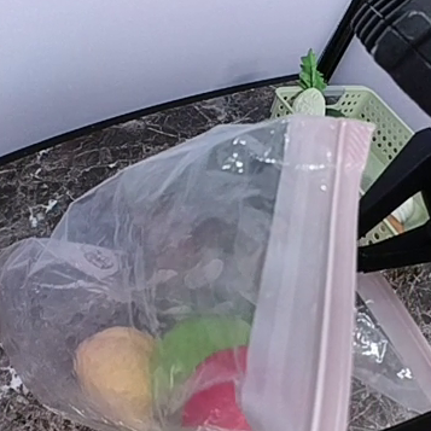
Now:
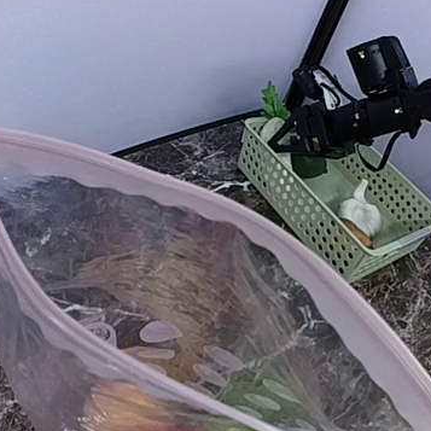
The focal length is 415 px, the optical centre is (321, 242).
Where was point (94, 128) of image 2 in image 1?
[112, 85]
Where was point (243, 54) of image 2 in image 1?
[277, 16]
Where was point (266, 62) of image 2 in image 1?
[300, 26]
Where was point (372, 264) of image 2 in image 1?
hidden
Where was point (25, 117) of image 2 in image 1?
[37, 71]
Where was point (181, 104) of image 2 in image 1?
[207, 64]
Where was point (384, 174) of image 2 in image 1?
hidden
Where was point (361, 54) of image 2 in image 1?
moved
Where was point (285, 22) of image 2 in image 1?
out of view
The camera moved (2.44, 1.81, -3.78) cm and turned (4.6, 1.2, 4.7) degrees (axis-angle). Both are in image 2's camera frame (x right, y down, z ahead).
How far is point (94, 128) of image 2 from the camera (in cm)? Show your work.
In image 1: (112, 85)
Lens distortion: too large to triangulate
Depth by eye ~ 52.3 cm
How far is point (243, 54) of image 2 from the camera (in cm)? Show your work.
In image 1: (277, 16)
Lens distortion: too large to triangulate
Depth by eye ~ 68.7 cm
